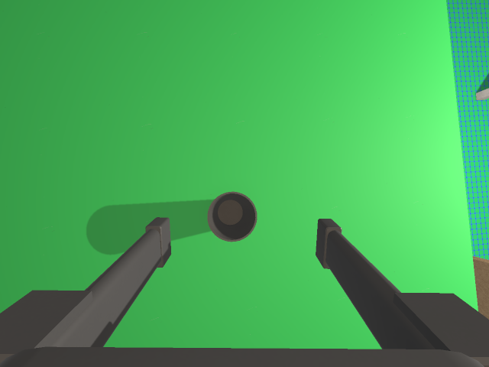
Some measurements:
image from the wrist: is it up or down to get on pixel (153,292)
down
End effector frame, image vertical: up or down toward pixel (253,125)?
up
Is the cup within 0.05 meters of the gripper's line of approach?
no
For alignment with pixel (253,125), is a rightward move of the end effector required?
yes
Say whether pixel (170,185) is left of the gripper.
yes
how much further does the gripper need to advance to be level with pixel (170,185)
Give it in m. No need to be exact. Leave out the unit.
0.34
left or right of the jaws: pixel (153,292)
left
How far must I push the gripper forward so the fingertips line up with pixel (153,292) (m)? No need to be exact. Leave out the unit.
0.29
